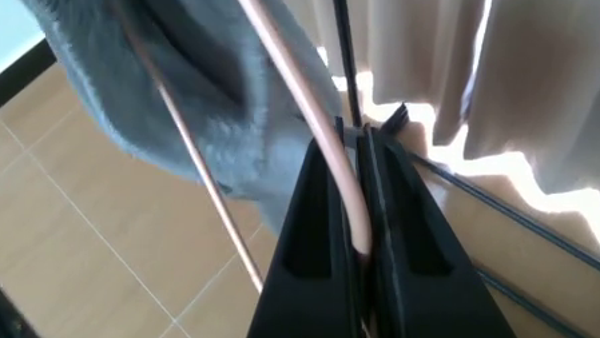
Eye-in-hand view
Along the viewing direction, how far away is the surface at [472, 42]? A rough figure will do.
71 cm
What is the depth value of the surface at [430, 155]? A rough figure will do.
106 cm
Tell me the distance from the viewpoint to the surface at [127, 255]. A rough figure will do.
122 cm
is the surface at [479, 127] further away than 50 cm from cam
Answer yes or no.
Yes
